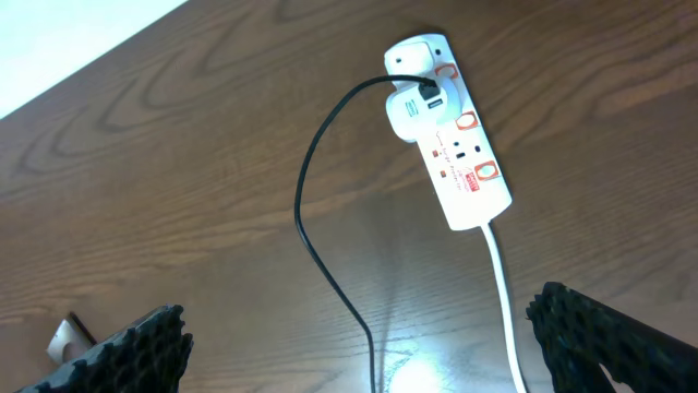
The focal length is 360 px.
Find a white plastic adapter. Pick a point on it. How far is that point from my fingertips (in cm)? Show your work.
Where the fingertips would meet: at (344, 325), depth ≈ 9.5 cm
White plastic adapter: at (442, 126), depth ≈ 33.8 cm
Ahead = object depth - fingertip depth = 33.8 - 9.5 = 24.3 cm
Right of the fingertips ≈ 9.2 cm
Down from the fingertips ≈ -10.1 cm
Straight-line distance = sqrt(ahead^2 + right^2 + down^2) = sqrt(24.3^2 + 9.2^2 + (-10.1)^2) = 27.9 cm
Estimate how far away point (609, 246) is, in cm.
33.7
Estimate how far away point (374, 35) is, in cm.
41.2
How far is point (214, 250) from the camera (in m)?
0.475
